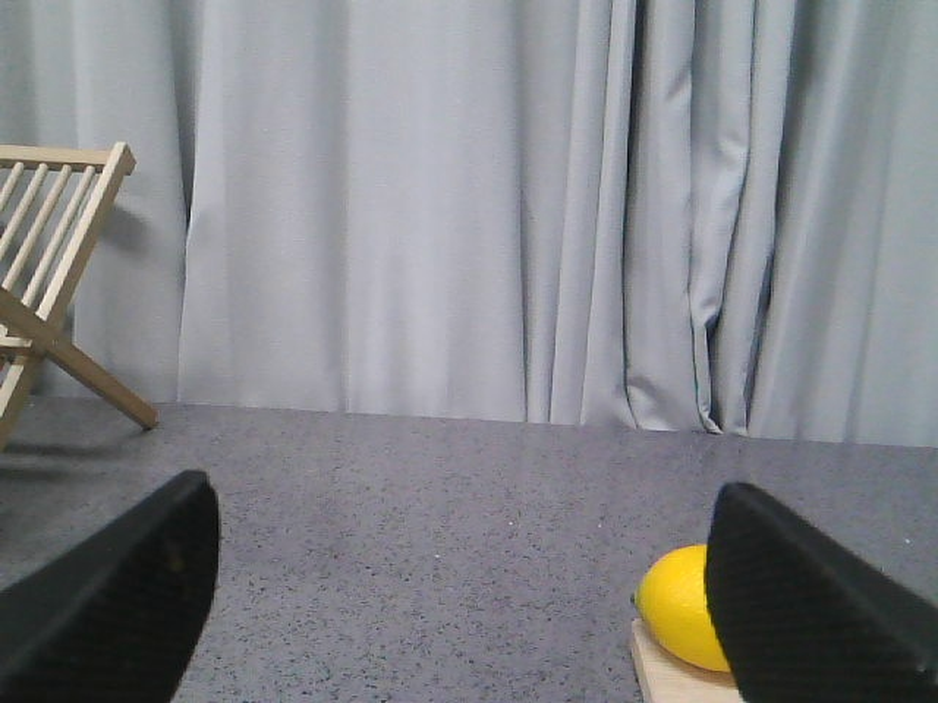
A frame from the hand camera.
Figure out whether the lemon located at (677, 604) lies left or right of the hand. right
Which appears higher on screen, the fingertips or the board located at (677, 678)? the fingertips
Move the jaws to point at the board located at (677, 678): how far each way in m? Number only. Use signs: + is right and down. (0.118, 0.254)
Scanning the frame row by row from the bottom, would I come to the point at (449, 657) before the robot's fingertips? yes
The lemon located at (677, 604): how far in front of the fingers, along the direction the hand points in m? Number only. 0.219
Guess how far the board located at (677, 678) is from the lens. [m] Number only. 0.403
